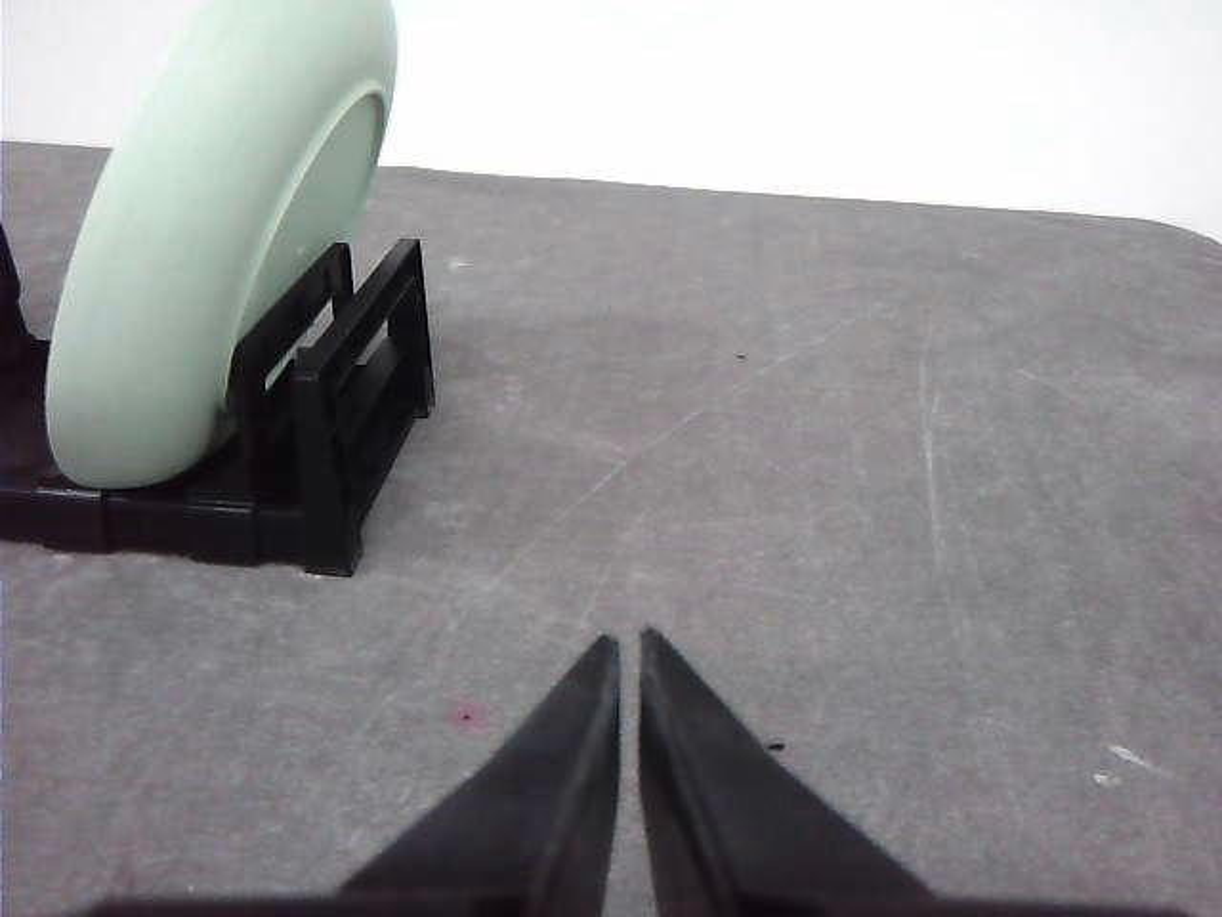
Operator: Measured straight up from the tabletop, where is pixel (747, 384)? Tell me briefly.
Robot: Its height is 0.0 cm.
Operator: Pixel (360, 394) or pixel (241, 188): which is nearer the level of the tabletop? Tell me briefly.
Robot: It's pixel (360, 394).
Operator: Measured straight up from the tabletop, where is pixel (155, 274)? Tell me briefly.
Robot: Its height is 11.7 cm.
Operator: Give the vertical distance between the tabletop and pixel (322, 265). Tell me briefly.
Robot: It's 8.4 cm up.
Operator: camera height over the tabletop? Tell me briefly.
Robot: It's 20.6 cm up.
